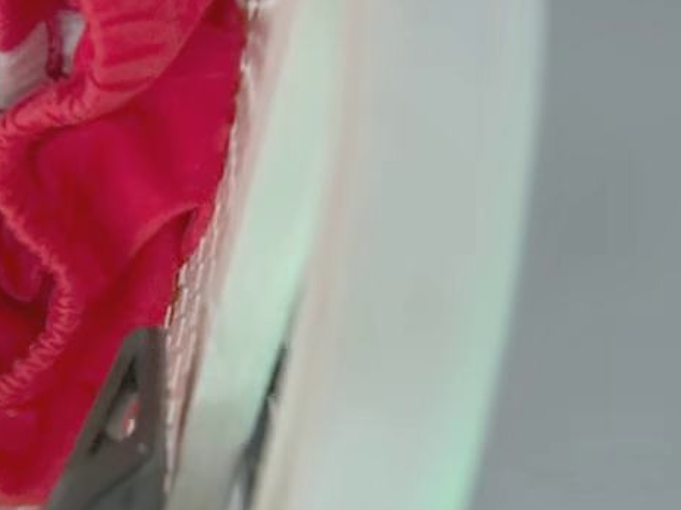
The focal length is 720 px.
Prompt: the depth at the spot at pixel <523, 494>? I need it in inches. Leave out the unit.
Response: 12.1

Prompt: Is the spot at pixel <53, 163> located more distant from the camera compared to the spot at pixel <536, 392>?
Response: No

Prompt: Could you estimate how far the spot at pixel <570, 46> is from the camera? I need it in inches. Leave out the unit.
Response: 9.7

